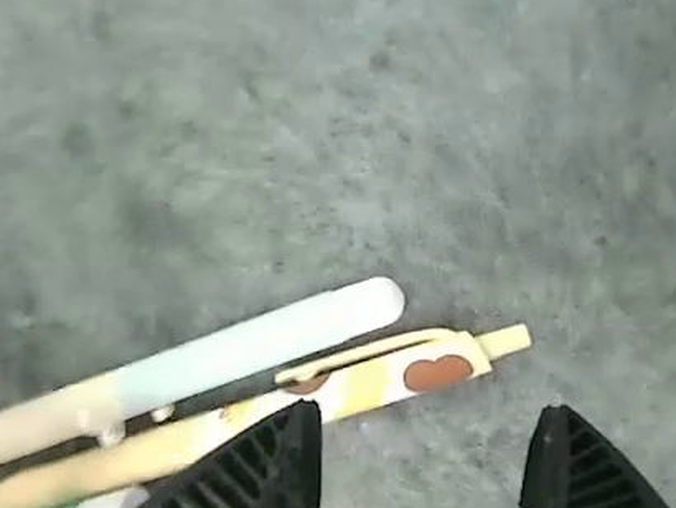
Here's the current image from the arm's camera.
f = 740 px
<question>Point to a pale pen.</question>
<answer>(x=155, y=380)</answer>
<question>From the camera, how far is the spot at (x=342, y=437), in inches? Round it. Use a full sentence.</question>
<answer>The depth of the spot at (x=342, y=437) is 7 inches.</answer>
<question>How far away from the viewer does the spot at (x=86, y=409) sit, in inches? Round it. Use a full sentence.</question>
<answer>From where the picture was taken, the spot at (x=86, y=409) is about 7 inches away.</answer>
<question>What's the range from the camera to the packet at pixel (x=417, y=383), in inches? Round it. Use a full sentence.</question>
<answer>I can't answer that: there isn't a packet in the photo.</answer>
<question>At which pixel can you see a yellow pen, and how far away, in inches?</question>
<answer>(x=337, y=391), 7 inches</answer>
